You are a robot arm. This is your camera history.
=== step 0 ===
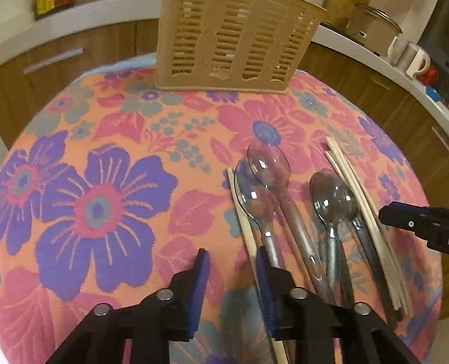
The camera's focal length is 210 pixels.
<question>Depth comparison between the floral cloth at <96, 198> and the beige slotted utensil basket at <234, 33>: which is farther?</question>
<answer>It's the beige slotted utensil basket.</answer>
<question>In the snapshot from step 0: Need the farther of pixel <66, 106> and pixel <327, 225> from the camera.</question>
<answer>That's pixel <66, 106>.</answer>
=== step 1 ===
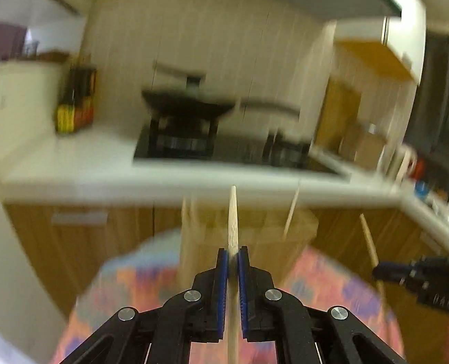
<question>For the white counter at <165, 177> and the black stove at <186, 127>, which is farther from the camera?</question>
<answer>The black stove, I'd say.</answer>
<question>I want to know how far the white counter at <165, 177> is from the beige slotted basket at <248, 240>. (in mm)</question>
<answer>Best guess: 235 mm.</answer>
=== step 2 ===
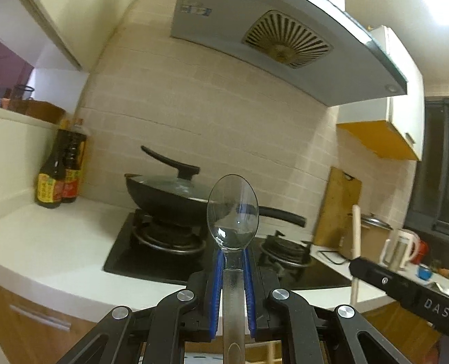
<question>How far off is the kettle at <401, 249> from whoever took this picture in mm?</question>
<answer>About 775 mm from the camera.</answer>
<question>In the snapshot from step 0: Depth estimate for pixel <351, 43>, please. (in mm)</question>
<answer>I'd estimate 416 mm.</answer>
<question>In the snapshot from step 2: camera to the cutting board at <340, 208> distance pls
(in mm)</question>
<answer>Roughly 1096 mm.</answer>
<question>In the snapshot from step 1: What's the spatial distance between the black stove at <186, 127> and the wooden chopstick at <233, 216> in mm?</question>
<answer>Looks like 575 mm.</answer>
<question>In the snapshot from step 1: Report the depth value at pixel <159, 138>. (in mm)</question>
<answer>The depth is 628 mm.</answer>
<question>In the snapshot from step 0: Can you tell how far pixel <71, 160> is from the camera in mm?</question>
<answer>That's 147 mm.</answer>
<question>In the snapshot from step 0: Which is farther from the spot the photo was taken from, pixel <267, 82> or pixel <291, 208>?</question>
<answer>Pixel <267, 82> is the more distant one.</answer>
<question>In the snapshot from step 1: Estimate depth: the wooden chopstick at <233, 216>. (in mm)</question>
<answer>Its depth is about 145 mm.</answer>
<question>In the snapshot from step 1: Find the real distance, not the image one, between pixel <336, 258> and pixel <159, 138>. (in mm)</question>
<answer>Estimated: 862 mm.</answer>
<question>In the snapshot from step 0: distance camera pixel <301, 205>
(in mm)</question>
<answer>Roughly 168 mm from the viewpoint.</answer>
